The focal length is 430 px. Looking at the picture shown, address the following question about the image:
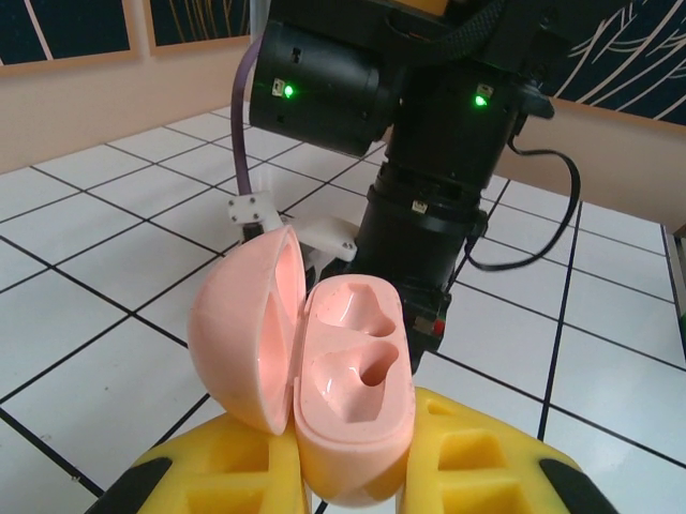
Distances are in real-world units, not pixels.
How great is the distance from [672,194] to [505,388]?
483mm

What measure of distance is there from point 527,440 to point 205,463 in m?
0.05

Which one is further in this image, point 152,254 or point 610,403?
point 152,254

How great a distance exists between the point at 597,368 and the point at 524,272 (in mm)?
124

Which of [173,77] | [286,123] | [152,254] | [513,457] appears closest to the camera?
[513,457]

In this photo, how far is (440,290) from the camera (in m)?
0.23

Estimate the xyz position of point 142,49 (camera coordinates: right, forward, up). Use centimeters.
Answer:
(-27.5, 58.1, 29.0)

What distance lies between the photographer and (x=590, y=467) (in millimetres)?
263

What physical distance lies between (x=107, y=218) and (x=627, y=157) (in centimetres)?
67.3

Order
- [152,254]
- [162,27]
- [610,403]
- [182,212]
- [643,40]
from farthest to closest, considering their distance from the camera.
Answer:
1. [162,27]
2. [643,40]
3. [182,212]
4. [152,254]
5. [610,403]

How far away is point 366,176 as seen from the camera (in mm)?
579

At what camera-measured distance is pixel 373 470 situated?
0.213ft

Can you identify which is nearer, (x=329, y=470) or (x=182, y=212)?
(x=329, y=470)

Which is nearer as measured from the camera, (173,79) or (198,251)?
(198,251)

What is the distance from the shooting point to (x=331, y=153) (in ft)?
2.08

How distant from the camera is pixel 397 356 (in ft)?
0.26

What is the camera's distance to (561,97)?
602 millimetres

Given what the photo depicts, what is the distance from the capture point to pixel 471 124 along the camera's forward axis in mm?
191

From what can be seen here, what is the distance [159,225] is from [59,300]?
0.13 metres

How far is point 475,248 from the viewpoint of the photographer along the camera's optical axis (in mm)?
458

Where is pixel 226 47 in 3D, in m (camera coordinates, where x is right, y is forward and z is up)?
(-0.194, 0.715, 0.360)

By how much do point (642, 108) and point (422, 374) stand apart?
513 millimetres

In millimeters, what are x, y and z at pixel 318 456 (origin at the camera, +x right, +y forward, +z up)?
(-3, 65, -30)
